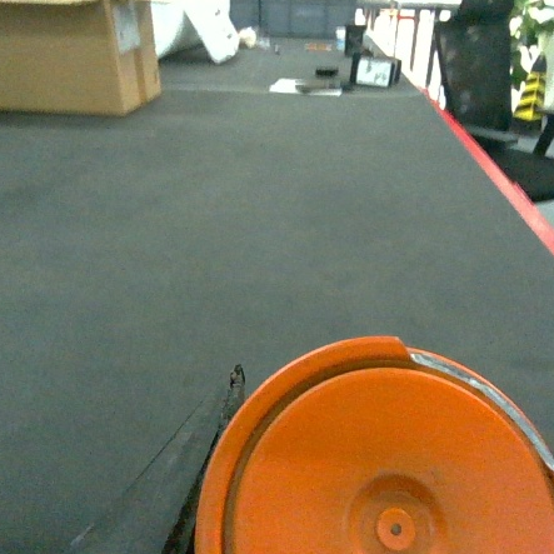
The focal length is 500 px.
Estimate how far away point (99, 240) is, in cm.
63.1
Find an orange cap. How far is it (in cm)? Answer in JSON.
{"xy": [393, 462], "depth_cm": 6.5}
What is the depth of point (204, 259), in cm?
59.3
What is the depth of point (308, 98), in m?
1.39
